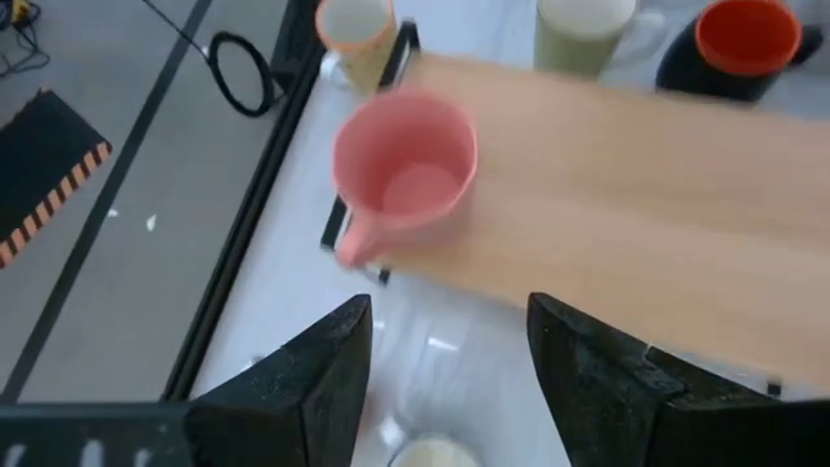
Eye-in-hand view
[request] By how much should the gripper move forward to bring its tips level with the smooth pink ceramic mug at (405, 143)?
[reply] 18.5 cm ahead.
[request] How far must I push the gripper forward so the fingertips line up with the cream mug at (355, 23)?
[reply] 41.2 cm ahead.
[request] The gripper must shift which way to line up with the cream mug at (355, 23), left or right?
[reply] Left, I think.
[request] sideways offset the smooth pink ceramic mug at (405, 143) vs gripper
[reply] 1.9 cm left or so.
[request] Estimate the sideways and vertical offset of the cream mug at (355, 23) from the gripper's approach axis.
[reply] Shift 8.0 cm left and 11.9 cm up.
